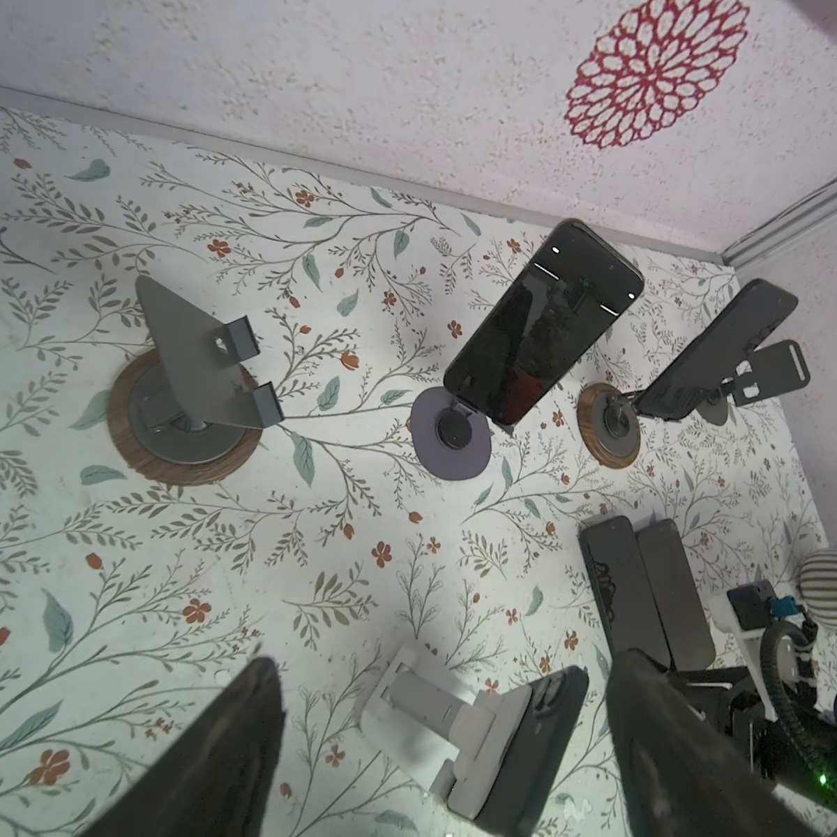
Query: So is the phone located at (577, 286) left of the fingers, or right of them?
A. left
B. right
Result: B
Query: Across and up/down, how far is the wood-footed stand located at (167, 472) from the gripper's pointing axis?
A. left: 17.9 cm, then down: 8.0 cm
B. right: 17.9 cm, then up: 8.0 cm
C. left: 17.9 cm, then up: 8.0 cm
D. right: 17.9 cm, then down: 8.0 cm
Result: A
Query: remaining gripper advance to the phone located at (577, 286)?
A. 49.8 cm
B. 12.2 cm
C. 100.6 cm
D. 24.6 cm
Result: D
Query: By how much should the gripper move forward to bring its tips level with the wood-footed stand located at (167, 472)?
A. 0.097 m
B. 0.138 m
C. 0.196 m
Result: C
